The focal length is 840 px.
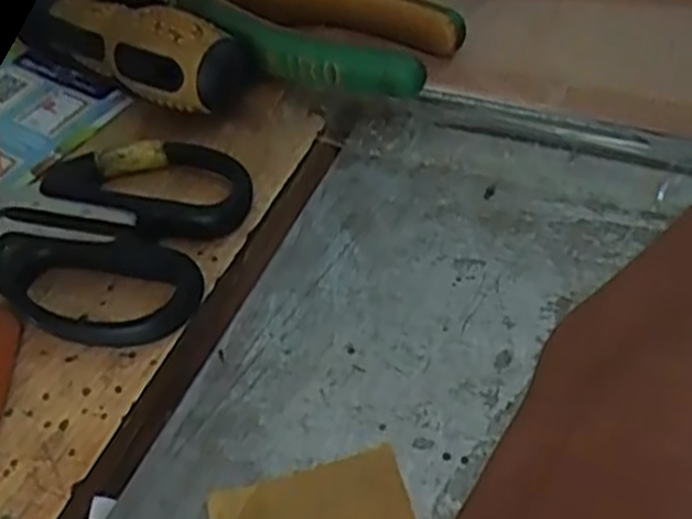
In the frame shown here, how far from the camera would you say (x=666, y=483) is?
4.42 inches

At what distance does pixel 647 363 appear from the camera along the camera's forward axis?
0.12 m

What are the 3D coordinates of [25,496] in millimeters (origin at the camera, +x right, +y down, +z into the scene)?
(-80, 59, 214)

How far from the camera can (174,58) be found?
0.28m

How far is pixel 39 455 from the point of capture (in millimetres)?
222

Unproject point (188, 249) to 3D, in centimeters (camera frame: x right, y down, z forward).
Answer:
(-4.8, -0.3, 26.1)

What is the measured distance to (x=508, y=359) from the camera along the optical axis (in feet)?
0.74

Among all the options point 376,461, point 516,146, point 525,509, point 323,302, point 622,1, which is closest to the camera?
point 525,509

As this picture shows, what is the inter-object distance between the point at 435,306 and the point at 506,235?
34 millimetres

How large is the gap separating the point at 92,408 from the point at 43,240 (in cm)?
5.9

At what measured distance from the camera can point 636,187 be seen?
0.26 meters

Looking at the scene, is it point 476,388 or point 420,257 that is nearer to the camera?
point 476,388

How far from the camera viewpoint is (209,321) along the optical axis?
24.7 cm

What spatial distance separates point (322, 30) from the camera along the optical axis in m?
0.33

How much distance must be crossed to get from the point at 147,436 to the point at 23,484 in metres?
0.03

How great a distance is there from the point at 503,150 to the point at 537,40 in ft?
0.17

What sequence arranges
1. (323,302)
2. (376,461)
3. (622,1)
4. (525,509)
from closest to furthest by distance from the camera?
(525,509), (376,461), (323,302), (622,1)

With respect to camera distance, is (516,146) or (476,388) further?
(516,146)

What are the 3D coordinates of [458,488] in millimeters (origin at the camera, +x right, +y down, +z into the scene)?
(27, 56, 204)

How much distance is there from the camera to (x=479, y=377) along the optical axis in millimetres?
224

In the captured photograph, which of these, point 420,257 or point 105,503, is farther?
point 420,257

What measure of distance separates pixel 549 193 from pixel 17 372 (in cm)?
16.6

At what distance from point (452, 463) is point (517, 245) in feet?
0.24
